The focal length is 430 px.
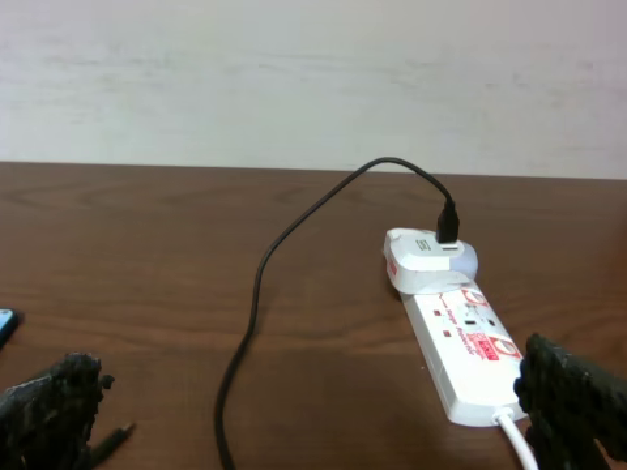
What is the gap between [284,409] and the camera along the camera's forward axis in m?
0.272

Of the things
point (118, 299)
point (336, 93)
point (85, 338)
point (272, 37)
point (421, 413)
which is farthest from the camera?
point (336, 93)

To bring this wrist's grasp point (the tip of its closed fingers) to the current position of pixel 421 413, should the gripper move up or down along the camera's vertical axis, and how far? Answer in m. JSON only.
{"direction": "down", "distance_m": 0.081}

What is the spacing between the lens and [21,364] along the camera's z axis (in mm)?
284

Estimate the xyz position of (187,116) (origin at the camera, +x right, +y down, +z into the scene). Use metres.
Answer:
(-0.173, -0.162, 0.573)

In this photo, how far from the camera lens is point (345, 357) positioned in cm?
31.4

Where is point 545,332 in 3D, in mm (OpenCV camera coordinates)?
(189, 79, 351)

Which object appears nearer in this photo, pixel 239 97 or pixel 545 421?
pixel 545 421

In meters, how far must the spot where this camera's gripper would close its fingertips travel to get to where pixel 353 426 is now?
0.193

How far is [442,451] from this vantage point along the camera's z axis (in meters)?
0.256

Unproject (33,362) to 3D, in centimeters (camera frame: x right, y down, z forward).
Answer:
(-19.6, 8.9, 28.7)

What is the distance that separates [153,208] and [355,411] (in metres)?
0.331

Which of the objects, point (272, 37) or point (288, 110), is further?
point (288, 110)

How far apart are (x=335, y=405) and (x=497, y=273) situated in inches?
8.94

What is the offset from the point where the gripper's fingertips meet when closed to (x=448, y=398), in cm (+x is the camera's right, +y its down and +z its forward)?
(9.1, 7.1, 18.1)

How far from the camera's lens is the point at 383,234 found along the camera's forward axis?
46.6cm

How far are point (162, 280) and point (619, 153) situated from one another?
2.187 feet

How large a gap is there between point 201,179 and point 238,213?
105 millimetres

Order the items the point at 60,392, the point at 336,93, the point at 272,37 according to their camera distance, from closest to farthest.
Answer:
the point at 60,392 → the point at 272,37 → the point at 336,93

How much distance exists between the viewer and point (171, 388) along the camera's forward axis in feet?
0.914

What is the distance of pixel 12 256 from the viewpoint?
0.387 metres

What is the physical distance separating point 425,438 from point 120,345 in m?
0.219

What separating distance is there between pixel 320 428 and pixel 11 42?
0.583m

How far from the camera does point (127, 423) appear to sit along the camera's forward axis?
0.834ft

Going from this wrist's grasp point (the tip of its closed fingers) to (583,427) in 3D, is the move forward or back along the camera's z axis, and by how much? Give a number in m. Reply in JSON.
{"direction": "back", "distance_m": 0.017}

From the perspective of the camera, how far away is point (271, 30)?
1.723 ft
